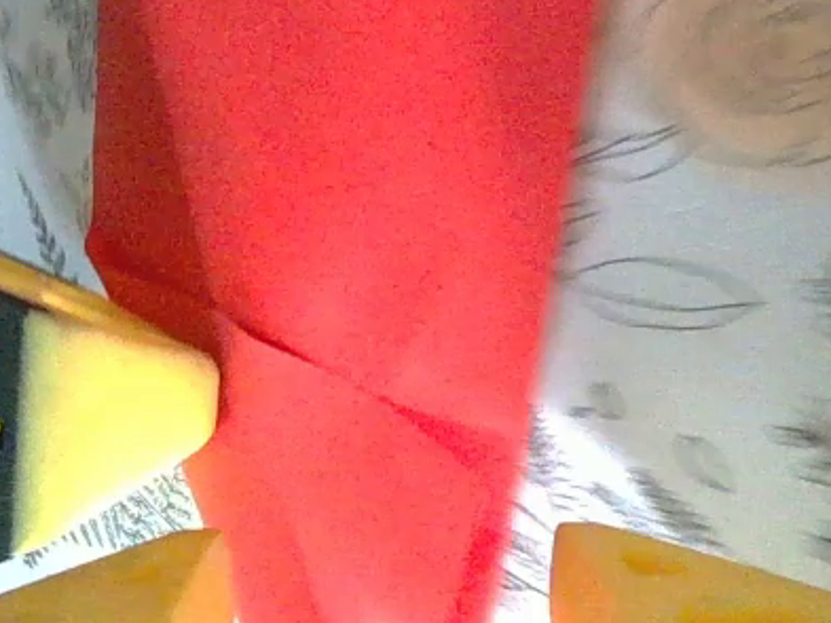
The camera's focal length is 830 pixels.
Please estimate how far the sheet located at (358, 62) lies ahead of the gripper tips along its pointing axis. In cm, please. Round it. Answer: approximately 5 centimetres
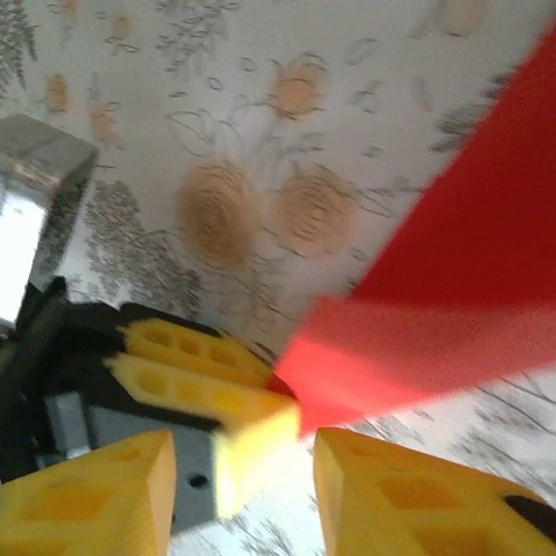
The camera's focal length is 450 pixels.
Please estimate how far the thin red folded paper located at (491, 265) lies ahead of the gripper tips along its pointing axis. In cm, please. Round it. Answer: approximately 3 centimetres
